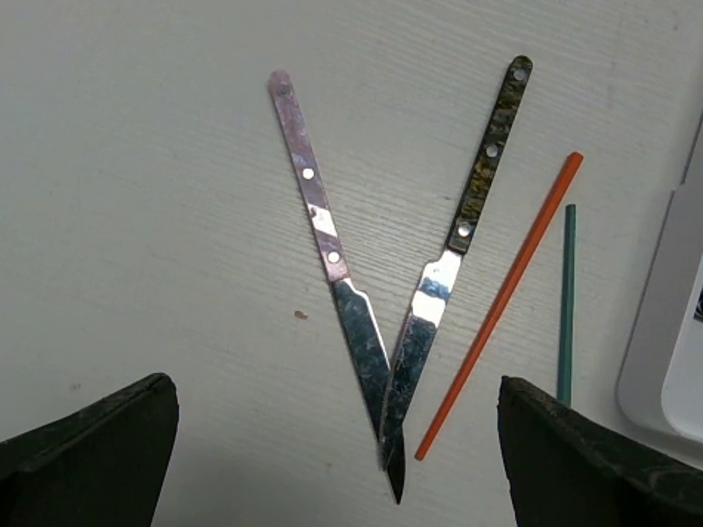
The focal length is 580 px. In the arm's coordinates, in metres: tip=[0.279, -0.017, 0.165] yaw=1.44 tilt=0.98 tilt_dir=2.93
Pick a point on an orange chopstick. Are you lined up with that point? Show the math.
Orange chopstick: at (572, 165)
Going straight down, the gripper lands at: (312, 380)
Gap right in the picture ≈ 0.142 m
Gap up in the picture ≈ 0.119 m
Picture right, in the arm's axes = (cos(yaw), sin(yaw)) = (cos(1.44), sin(1.44)) = (0.130, 0.991)
Picture up, in the arm's axes = (-sin(yaw), cos(yaw)) = (-0.991, 0.130)
Move = gap right × picture right + gap up × picture up = 0.142 × (0.130, 0.991) + 0.119 × (-0.991, 0.130) = (-0.099, 0.156) m
Target = tip + move = (0.279, -0.017) + (-0.099, 0.156) = (0.180, 0.139) m
Distance to move = √((-0.099)² + 0.156²) = 0.185 m
Lined up (within 0.02 m)? 0.185 ≥ 0.02, so no
